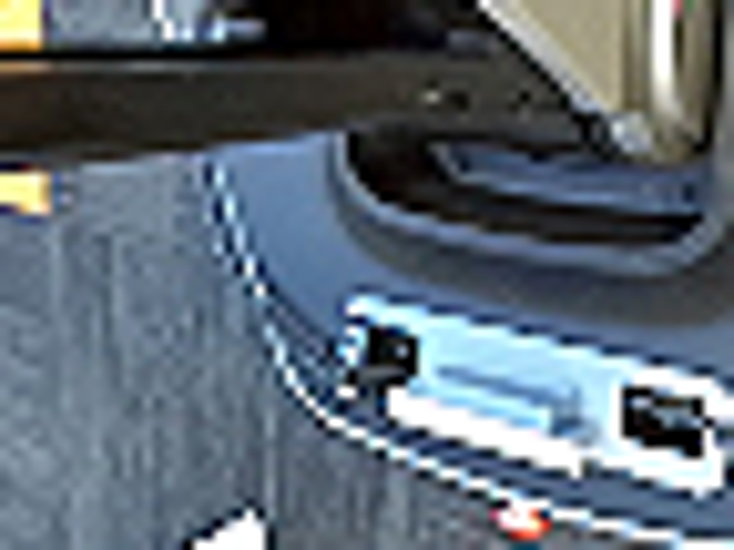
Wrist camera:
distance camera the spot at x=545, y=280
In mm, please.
Somewhere near 430 millimeters.
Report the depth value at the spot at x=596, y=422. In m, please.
That's 0.423 meters.
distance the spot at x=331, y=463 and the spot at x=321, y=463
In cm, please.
Estimated: 1.5 centimeters.
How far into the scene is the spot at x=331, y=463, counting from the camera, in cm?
It's roughly 98.7 centimeters from the lens.
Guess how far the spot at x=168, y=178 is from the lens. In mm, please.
The camera is 1052 millimeters from the spot at x=168, y=178.
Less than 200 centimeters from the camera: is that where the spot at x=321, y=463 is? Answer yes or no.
yes
